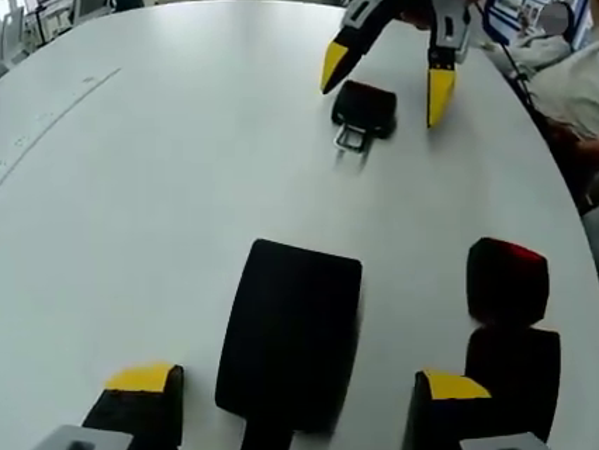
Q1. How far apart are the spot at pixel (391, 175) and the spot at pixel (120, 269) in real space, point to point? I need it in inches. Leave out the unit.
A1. 8

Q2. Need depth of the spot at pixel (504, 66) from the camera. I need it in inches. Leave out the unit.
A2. 43

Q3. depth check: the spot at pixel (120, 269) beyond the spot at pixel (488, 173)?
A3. No

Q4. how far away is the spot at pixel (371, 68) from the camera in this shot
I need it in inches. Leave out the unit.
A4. 13

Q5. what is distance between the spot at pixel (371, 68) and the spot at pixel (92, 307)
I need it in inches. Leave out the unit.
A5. 15

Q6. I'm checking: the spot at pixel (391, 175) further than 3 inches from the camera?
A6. Yes

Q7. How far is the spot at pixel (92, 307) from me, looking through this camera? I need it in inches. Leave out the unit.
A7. 5

